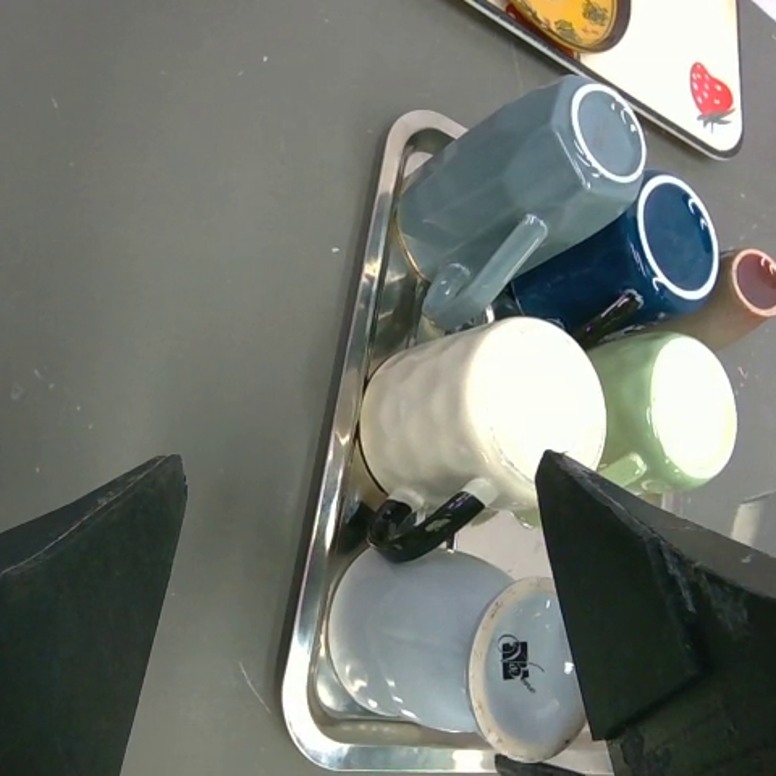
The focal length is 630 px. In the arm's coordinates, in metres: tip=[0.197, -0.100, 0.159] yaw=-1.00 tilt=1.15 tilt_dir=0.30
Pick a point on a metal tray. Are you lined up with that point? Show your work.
Metal tray: at (333, 731)
Spot straight below the gripper: (188, 495)
Gap right in the picture ≈ 0.071 m
Gap up in the picture ≈ -0.105 m
Picture right, in the arm's axes = (cos(yaw), sin(yaw)) = (cos(-1.00), sin(-1.00)) = (0.540, -0.841)
Picture up, in the arm's axes = (-sin(yaw), cos(yaw)) = (0.841, 0.540)
Move = gap right × picture right + gap up × picture up = 0.071 × (0.540, -0.841) + (-0.105) × (0.841, 0.540) = (-0.050, -0.116) m
Goal = tip + move = (0.197, -0.100) + (-0.050, -0.116) = (0.147, -0.216) m
Distance to move = √((-0.050)² + (-0.116)²) = 0.126 m
Lined up (within 0.02 m)? 0.126 ≥ 0.02, so no
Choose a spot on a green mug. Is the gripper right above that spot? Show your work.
Green mug: at (671, 408)
Spot straight below the gripper: (188, 495)
Gap right in the picture ≈ 0.209 m
Gap up in the picture ≈ 0.042 m
Picture right, in the arm's axes = (cos(yaw), sin(yaw)) = (cos(-1.00), sin(-1.00)) = (0.540, -0.841)
Picture up, in the arm's axes = (-sin(yaw), cos(yaw)) = (0.841, 0.540)
Move = gap right × picture right + gap up × picture up = 0.209 × (0.540, -0.841) + 0.042 × (0.841, 0.540) = (0.148, -0.153) m
Goal = tip + move = (0.197, -0.100) + (0.148, -0.153) = (0.345, -0.253) m
Distance to move = √(0.148² + (-0.153)²) = 0.213 m
Lined up (within 0.02 m)? 0.213 ≥ 0.02, so no
